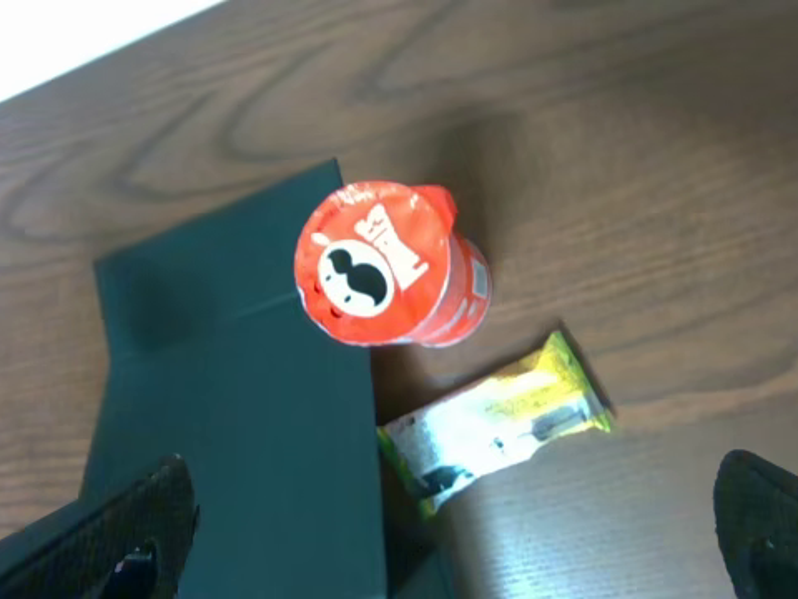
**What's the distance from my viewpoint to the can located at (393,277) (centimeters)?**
22.7

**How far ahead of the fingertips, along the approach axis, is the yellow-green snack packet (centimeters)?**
15.8

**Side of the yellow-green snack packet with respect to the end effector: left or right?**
right

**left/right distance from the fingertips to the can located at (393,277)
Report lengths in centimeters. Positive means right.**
-2.3

